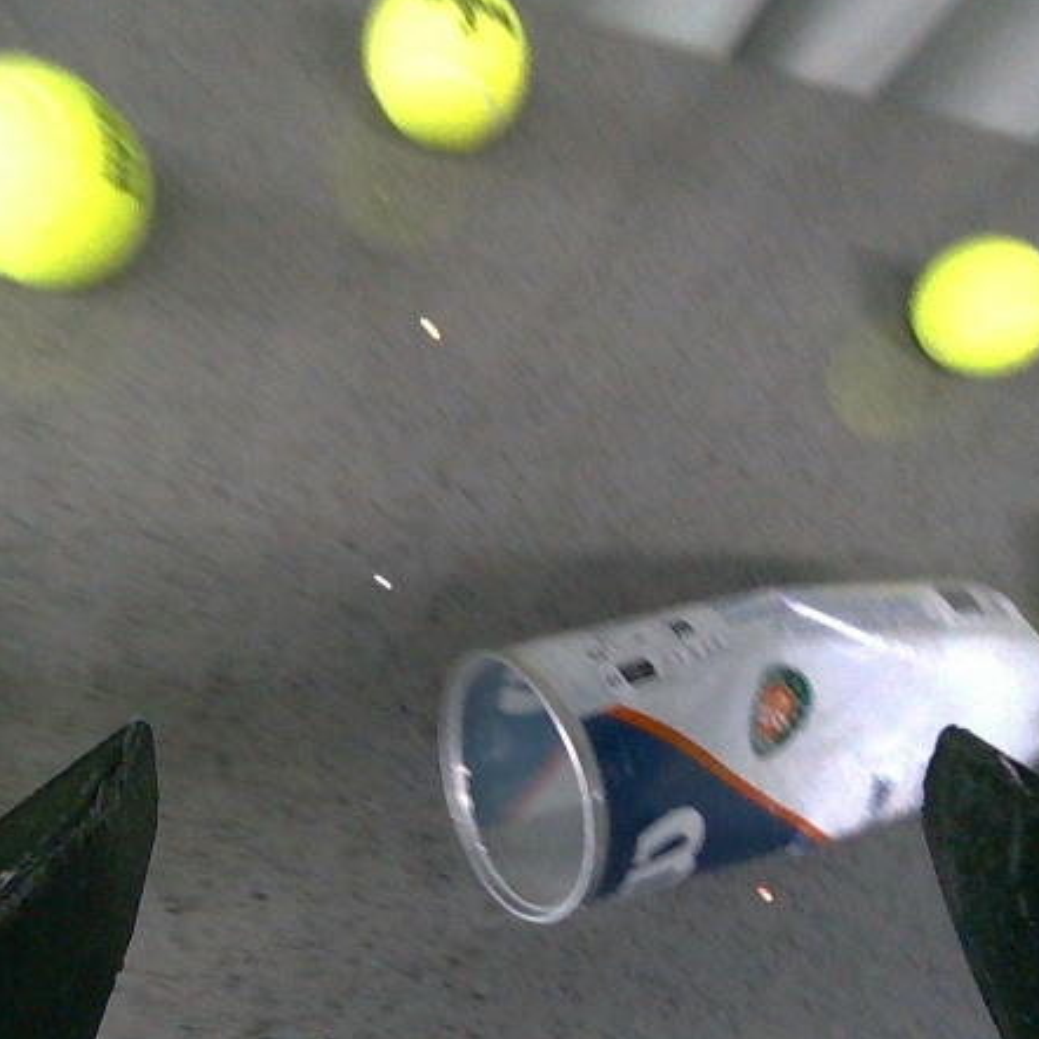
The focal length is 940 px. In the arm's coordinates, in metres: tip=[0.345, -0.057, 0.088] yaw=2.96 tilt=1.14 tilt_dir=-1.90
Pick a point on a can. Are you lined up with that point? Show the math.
Can: pixel (626, 755)
Where the gripper would land if lowered straight down: (243, 1019)
Offset right in the image ≈ 0.076 m
Offset up in the image ≈ 0.055 m
Image right, in the arm's axes = (cos(yaw), sin(yaw)) = (cos(2.96), sin(2.96)) = (-0.984, 0.181)
Image up, in the arm's axes = (-sin(yaw), cos(yaw)) = (-0.181, -0.984)
Move = offset right · image right + offset up · image up = 0.076 · (-0.984, 0.181) + 0.055 · (-0.181, -0.984) = (-0.085, -0.040) m
Goal = tip + move = (0.345, -0.057) + (-0.085, -0.040) = (0.260, -0.097) m
Distance to move = √((-0.085)² + (-0.040)²) = 0.094 m
Lined up (within 0.02 m)? 0.094 ≥ 0.02, so no
